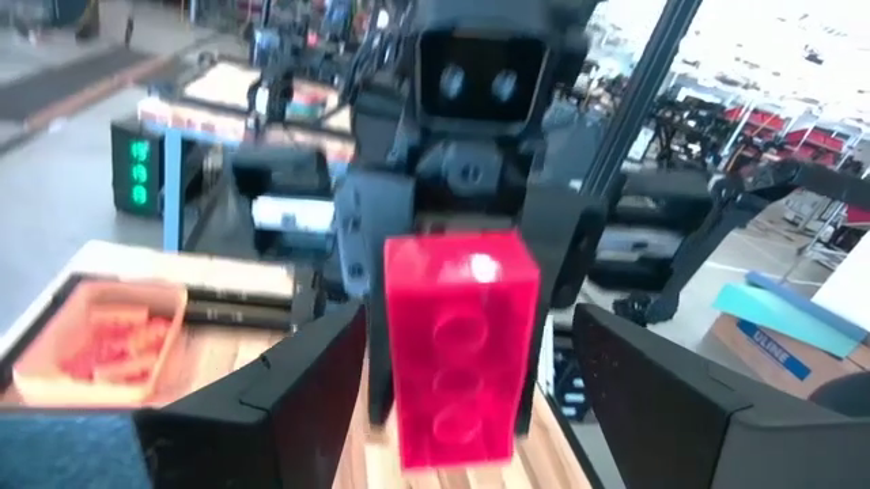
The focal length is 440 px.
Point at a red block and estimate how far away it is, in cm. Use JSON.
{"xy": [464, 277], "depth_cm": 9.3}
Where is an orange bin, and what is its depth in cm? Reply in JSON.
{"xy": [91, 361], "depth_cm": 53.8}
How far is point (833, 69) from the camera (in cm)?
432.8
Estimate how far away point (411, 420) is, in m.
0.110
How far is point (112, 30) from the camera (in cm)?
502.5
